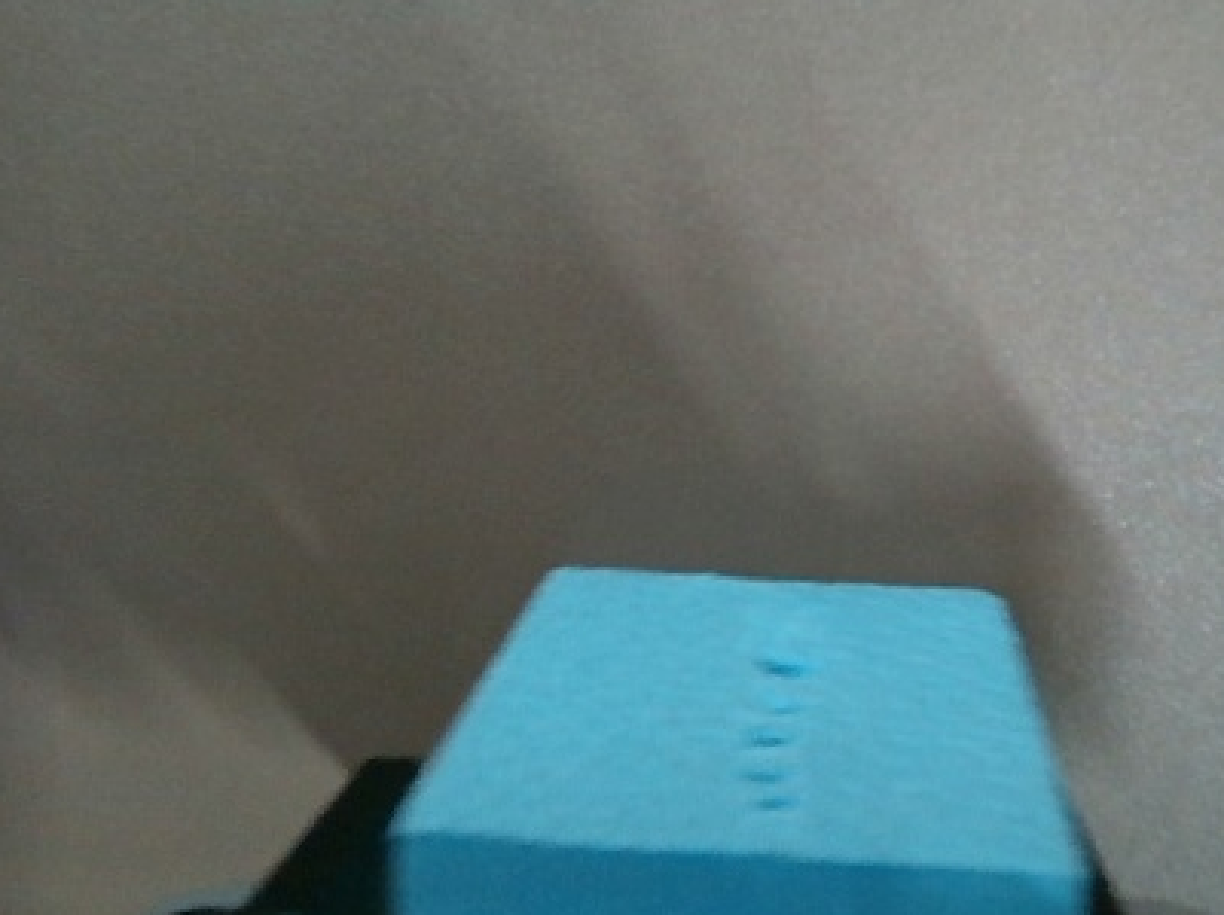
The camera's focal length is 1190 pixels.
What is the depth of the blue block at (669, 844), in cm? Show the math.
Actual size ≈ 5.8 cm
Endpoints: (398, 844), (1082, 844)
Size in the image = 1082 − 398 = 684 px
Distance from the camera = focal length × actual size ÷ size in the image = 1190 × 5.8 ÷ 684 = 10.1 cm
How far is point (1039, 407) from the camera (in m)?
0.148
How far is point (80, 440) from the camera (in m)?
0.156
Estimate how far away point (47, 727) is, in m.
0.167
